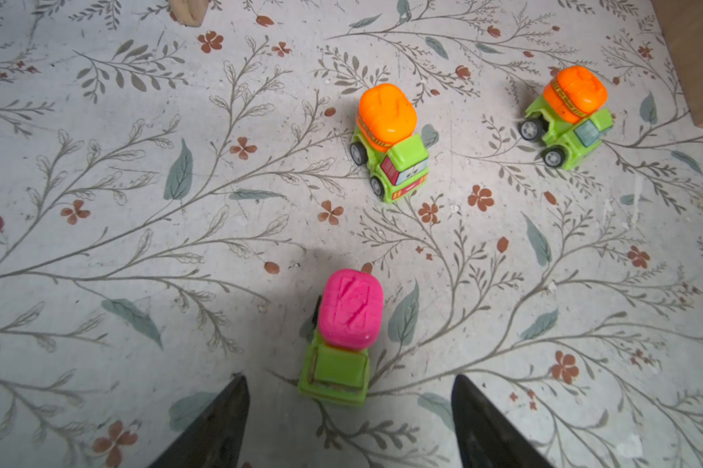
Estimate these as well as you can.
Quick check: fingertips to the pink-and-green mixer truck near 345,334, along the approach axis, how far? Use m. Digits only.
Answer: 0.014
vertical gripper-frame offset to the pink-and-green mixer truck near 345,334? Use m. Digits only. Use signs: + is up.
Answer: 0.013
